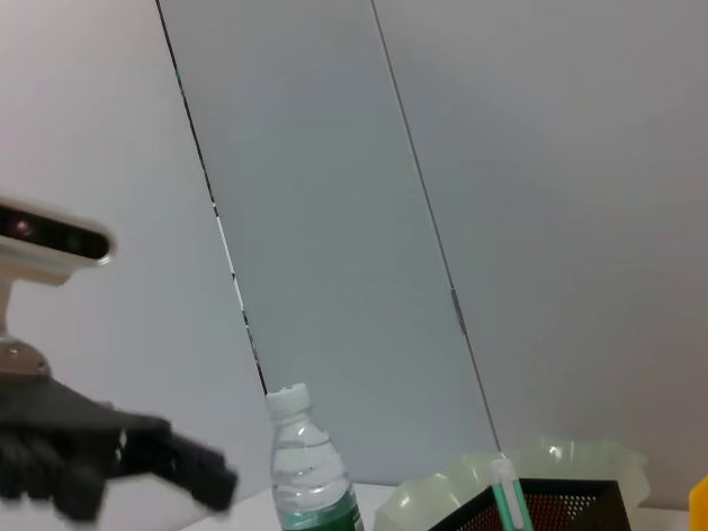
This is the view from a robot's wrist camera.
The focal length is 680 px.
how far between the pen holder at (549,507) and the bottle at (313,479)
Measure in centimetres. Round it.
Around 19 centimetres.
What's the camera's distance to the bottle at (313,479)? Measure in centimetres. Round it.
50 centimetres or so.
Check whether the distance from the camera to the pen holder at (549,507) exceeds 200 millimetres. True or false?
True
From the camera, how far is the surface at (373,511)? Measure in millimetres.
748 millimetres or so.
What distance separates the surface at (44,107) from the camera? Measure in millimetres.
Approximately 901 millimetres.
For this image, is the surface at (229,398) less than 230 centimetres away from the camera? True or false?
True
